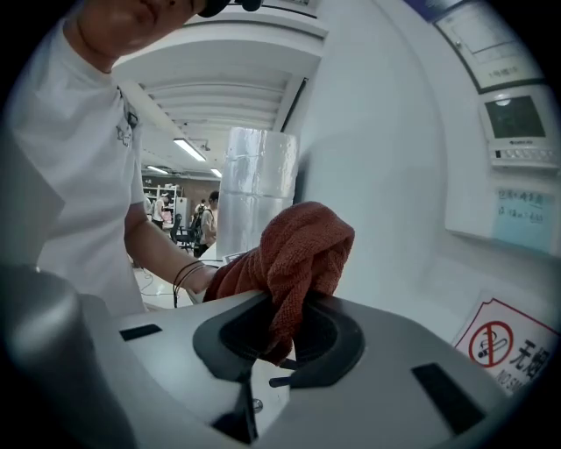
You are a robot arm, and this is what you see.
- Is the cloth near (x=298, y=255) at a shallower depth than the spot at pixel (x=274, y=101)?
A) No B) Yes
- B
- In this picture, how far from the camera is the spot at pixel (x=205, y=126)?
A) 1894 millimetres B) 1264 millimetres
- A
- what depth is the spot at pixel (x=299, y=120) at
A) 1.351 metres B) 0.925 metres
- B
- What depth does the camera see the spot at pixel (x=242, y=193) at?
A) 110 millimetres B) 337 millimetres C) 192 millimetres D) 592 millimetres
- D
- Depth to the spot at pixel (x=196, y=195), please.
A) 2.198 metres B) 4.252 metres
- B
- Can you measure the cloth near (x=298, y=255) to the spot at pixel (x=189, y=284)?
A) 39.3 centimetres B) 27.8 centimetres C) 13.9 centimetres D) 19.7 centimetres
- B
